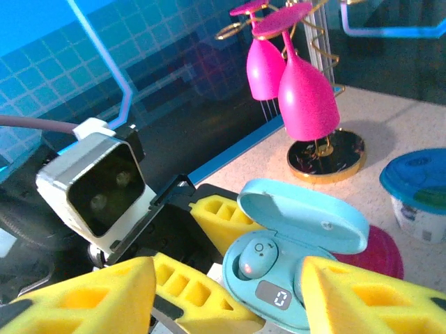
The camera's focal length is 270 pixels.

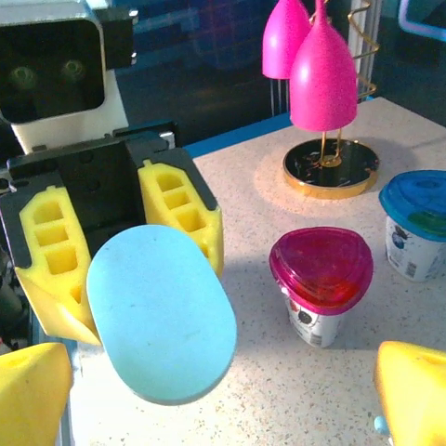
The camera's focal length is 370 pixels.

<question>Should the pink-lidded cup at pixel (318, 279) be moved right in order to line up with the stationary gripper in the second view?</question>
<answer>No.</answer>
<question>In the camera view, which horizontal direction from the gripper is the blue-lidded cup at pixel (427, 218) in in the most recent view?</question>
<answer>right</answer>
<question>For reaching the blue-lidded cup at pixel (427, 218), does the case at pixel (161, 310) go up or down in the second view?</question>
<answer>up</answer>
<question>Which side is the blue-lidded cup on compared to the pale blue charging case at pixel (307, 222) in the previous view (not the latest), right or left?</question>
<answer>right</answer>
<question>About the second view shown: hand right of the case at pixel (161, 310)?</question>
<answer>Yes.</answer>
